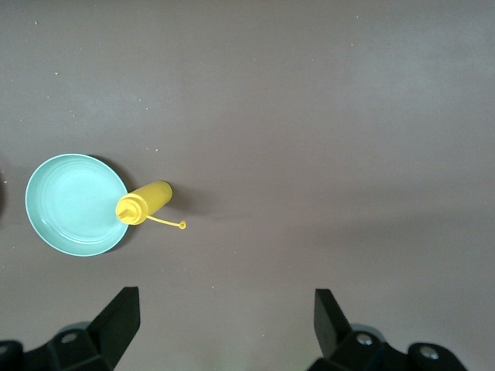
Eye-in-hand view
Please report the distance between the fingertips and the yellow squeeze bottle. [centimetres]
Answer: 30
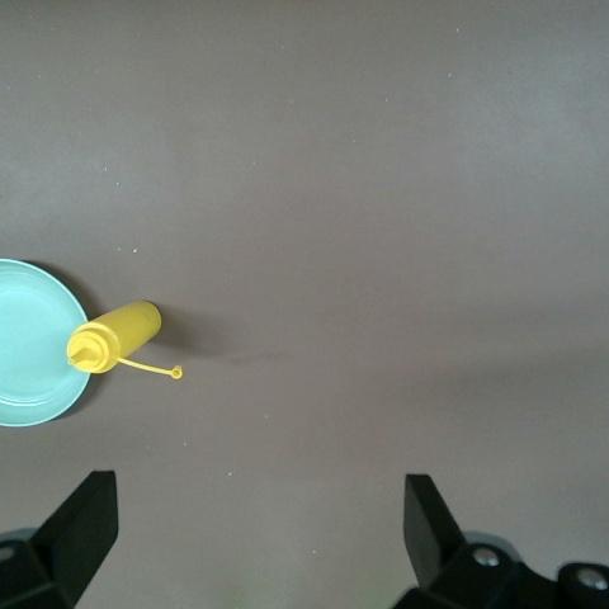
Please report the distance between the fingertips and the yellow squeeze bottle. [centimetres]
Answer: 31
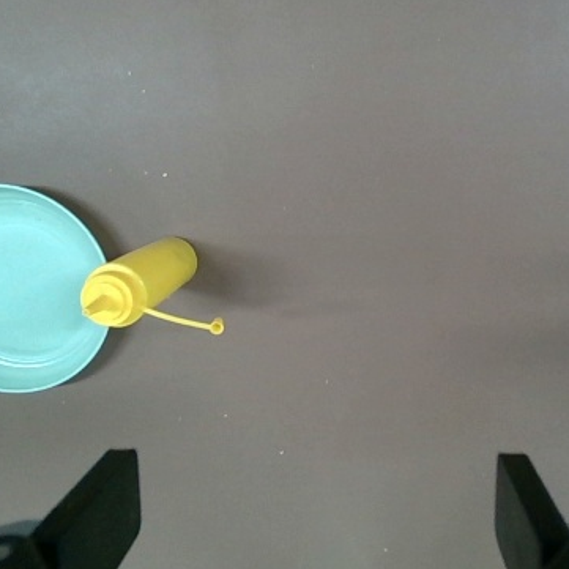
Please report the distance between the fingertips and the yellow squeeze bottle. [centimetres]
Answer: 31
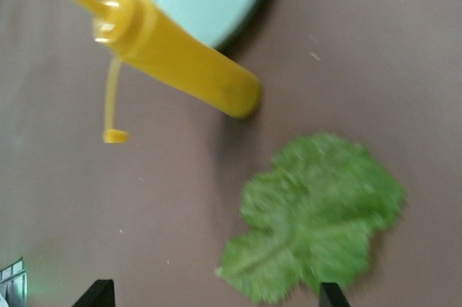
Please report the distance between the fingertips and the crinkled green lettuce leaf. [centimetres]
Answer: 12
